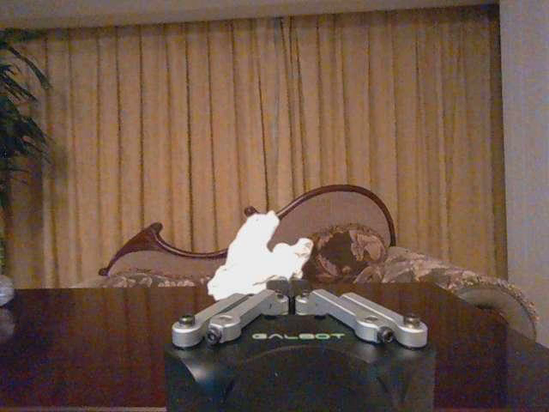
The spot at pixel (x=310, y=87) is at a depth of 243.3 centimeters.
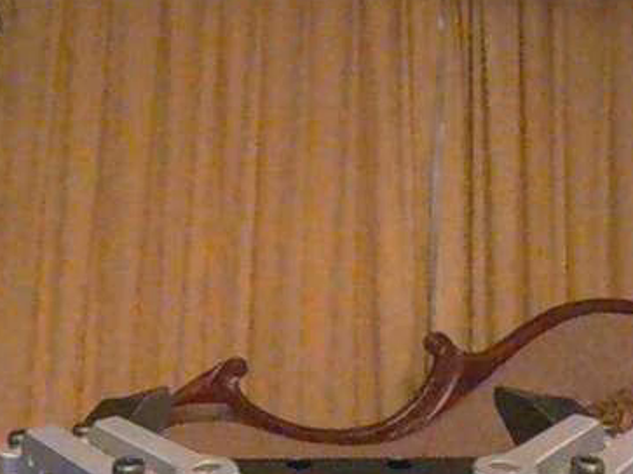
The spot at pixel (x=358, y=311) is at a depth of 239.0 centimeters.
